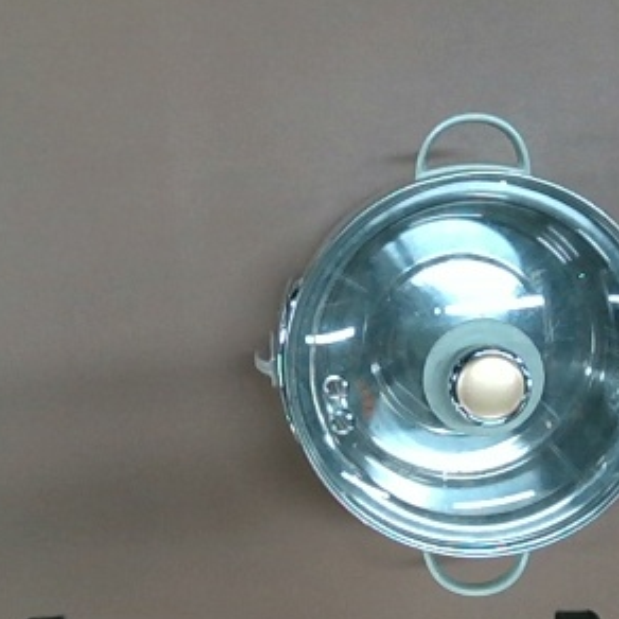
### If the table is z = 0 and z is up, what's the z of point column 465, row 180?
4.7 inches.

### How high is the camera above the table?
24.8 inches.

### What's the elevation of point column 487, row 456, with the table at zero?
2.5 inches.

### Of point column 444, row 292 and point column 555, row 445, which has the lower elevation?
Point column 444, row 292.

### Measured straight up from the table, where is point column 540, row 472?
3.2 inches.

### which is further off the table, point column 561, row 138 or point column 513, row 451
Point column 513, row 451.

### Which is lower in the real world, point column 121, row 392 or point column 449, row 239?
Point column 121, row 392.

